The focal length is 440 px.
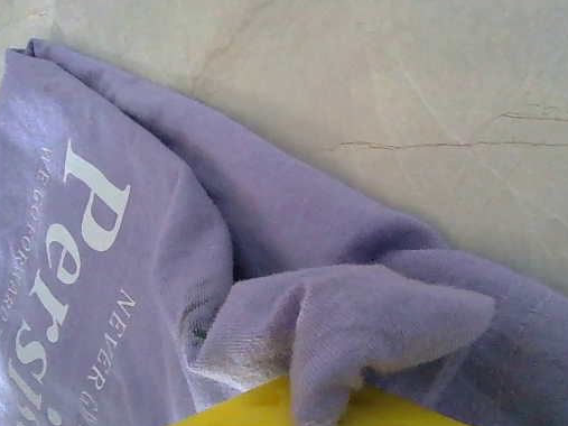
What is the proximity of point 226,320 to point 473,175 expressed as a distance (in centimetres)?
6.9

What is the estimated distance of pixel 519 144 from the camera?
10.0 cm

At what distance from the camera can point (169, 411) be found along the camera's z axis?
0.165m

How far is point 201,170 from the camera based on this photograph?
15.5 centimetres

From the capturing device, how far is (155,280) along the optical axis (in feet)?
0.449

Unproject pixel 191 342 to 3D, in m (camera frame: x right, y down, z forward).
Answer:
(-0.026, 0.036, 0.121)

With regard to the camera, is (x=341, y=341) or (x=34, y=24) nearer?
(x=341, y=341)

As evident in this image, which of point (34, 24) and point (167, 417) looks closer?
point (167, 417)

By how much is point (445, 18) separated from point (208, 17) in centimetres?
9.3

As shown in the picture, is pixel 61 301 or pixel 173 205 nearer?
pixel 173 205

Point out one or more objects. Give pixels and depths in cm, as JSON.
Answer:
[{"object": "t-shirt", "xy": [122, 243], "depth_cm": 18.3}]

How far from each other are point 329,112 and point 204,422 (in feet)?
0.311

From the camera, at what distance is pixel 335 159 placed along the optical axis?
13.4 centimetres

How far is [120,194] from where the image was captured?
0.182 meters

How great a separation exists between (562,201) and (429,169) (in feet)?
0.106

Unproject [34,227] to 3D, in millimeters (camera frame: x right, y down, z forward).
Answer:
(-127, 7, 229)

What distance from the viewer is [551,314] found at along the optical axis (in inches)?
3.27

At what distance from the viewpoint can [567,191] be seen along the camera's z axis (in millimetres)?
94
